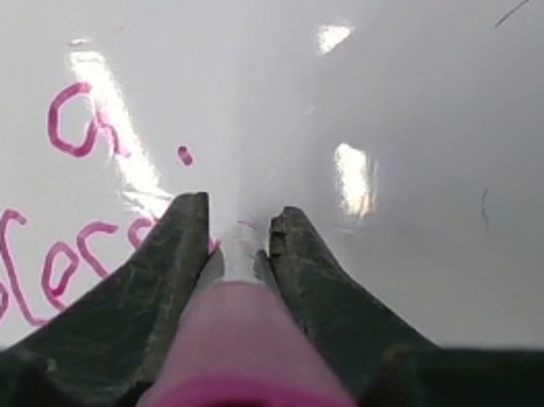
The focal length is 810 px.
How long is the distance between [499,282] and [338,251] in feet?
0.122

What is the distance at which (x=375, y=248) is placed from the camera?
0.630ft

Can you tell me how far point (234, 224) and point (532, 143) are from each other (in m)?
0.073

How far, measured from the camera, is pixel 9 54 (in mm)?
202

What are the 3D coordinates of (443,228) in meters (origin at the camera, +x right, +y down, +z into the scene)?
(0.039, 0.005, 0.185)

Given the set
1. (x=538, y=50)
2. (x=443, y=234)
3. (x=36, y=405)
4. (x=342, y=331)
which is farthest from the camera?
(x=443, y=234)

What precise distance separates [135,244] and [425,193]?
0.253 feet

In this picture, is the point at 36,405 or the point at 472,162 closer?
the point at 36,405

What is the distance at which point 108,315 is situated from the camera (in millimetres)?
93

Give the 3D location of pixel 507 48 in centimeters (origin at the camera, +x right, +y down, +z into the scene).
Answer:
(4.8, -3.2, 16.5)

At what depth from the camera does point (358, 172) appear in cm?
18.6

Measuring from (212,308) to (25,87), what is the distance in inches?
5.42

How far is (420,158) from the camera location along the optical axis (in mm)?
180

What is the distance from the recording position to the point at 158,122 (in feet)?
0.646

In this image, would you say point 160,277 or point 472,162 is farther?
point 472,162

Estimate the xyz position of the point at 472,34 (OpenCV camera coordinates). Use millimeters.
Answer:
(41, -35, 166)

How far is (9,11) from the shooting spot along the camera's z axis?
19.7 centimetres

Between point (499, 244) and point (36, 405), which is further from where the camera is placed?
point (499, 244)

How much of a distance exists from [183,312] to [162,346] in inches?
0.41

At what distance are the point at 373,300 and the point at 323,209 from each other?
0.093 meters

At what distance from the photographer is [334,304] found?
0.321ft

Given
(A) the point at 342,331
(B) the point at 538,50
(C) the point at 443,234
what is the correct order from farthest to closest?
(C) the point at 443,234, (B) the point at 538,50, (A) the point at 342,331

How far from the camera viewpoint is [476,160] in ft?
0.579
